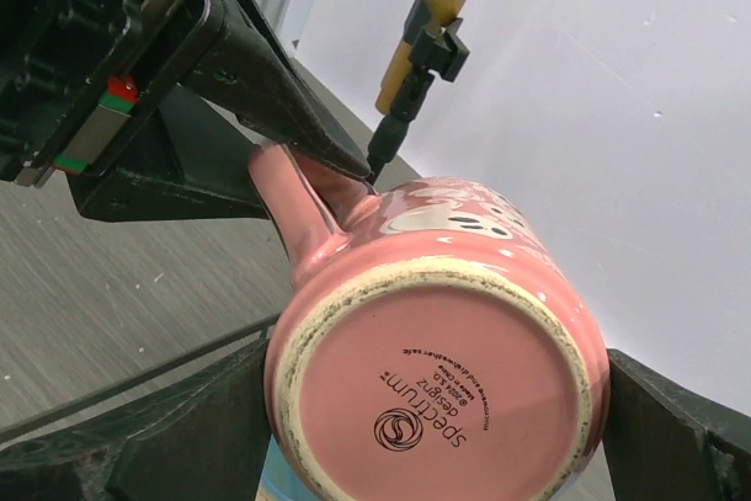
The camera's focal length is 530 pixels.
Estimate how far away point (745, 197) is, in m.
0.534
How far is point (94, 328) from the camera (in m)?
0.359
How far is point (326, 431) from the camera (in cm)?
12.4
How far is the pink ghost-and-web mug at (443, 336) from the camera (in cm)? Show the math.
Actual size ≈ 7.6 cm
Edge pixels: (268, 349), (596, 325)
Size in pixels = √((596 - 268)² + (349 - 325)²) = 329 px
Distance from the camera = focal length · actual size / size in pixels = 530 · 7.6 / 329 = 12.2 cm
